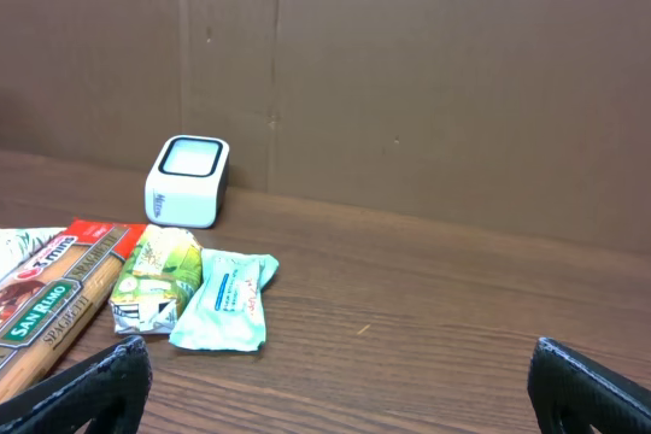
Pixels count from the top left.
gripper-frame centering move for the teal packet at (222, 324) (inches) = left 3.9 and down 5.9
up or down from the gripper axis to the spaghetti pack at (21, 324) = down
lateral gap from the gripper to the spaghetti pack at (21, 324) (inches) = left 9.2
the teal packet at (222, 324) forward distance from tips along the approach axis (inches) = 7.4
